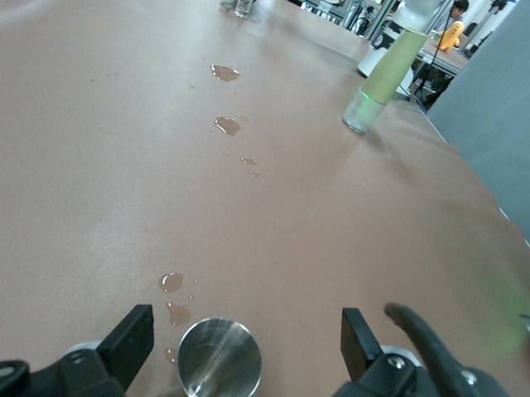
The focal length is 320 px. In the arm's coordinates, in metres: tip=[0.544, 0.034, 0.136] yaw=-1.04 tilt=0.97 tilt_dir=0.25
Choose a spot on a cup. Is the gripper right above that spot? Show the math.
Cup: pixel (219, 356)
Where the gripper would land: (227, 351)
Error right in the picture: about -0.003 m
Error up in the picture: about -0.001 m
Picture right, in the arm's axes = (cos(yaw), sin(yaw)) = (cos(-1.04), sin(-1.04)) = (0.506, -0.862)
Picture up, in the arm's axes = (-sin(yaw), cos(yaw)) = (0.862, 0.506)
Move = error right * picture right + error up * picture up = -0.003 * (0.506, -0.862) + (-0.001) * (0.862, 0.506) = (-0.002, 0.002) m
New position = tip + move = (0.544, 0.034) + (-0.002, 0.002) = (0.542, 0.036) m
Distance to move = sqrt((-0.002)^2 + 0.002^2) = 0.003 m
Lined up (within 0.02 m)? 0.003 < 0.02, so yes
